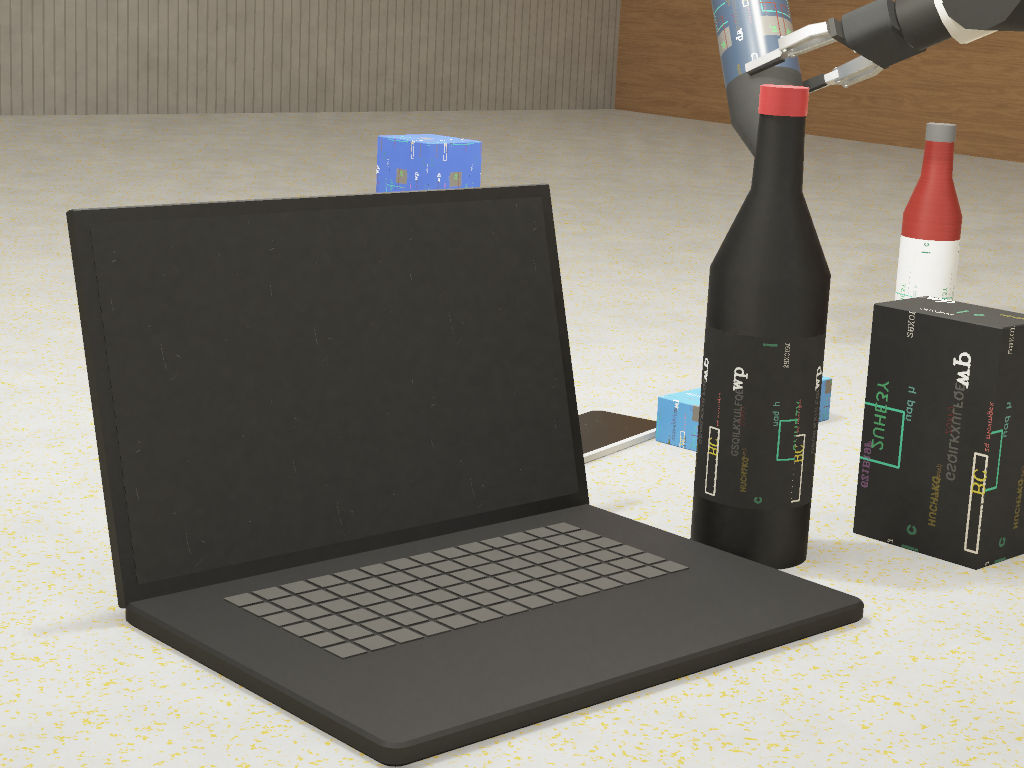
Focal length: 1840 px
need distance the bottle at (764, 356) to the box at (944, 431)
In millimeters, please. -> 145
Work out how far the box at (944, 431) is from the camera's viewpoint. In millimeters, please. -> 1194
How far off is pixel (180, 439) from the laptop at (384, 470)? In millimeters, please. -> 146
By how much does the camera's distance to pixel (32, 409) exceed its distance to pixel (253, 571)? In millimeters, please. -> 410
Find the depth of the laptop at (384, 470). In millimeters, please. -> 1141
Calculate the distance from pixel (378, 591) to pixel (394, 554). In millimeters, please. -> 72
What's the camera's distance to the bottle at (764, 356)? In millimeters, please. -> 1138
